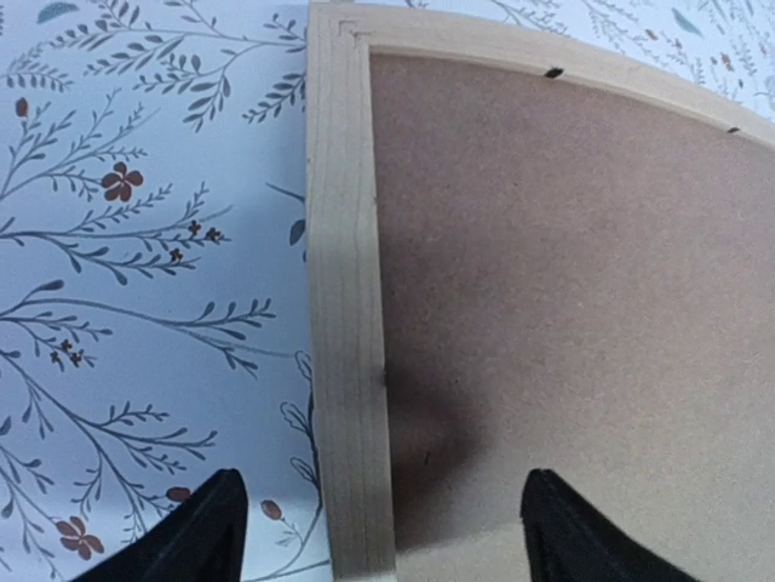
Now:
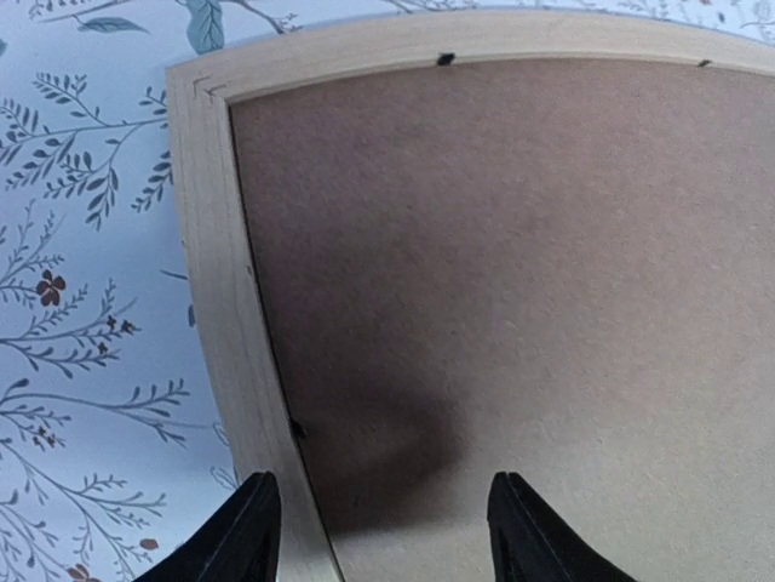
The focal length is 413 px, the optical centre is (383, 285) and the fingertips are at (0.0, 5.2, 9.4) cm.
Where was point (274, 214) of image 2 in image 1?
[400, 158]
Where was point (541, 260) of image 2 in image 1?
[607, 255]
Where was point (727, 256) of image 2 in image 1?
[735, 289]
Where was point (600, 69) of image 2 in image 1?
[659, 116]
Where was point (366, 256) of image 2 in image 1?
[476, 216]
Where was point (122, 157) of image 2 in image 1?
[238, 68]
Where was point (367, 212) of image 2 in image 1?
[481, 179]
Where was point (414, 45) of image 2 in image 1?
[532, 53]
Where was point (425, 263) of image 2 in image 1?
[522, 235]
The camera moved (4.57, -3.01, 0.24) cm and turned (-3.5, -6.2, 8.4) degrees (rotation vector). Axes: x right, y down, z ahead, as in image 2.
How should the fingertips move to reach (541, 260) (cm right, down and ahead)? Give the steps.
In image 1: (607, 255)
Lens distortion: too large to triangulate
Depth ≈ 11.8 cm
Right of the camera ≈ 4.8 cm
Down from the camera ≈ -0.8 cm
Offset = (right, down, depth) - fingertips = (4.8, -0.8, 11.8) - (0.0, 5.2, 9.4) = (4.8, -6.0, 2.4) cm
Between the fingers? no
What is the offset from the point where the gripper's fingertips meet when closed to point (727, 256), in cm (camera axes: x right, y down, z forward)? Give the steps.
In image 1: (735, 289)
Lens distortion: too large to triangulate
Depth ≈ 12.4 cm
Right of the camera ≈ 13.6 cm
Down from the camera ≈ -1.1 cm
Offset = (right, down, depth) - fingertips = (13.6, -1.1, 12.4) - (0.0, 5.2, 9.4) = (13.6, -6.3, 3.0) cm
Between the fingers? no
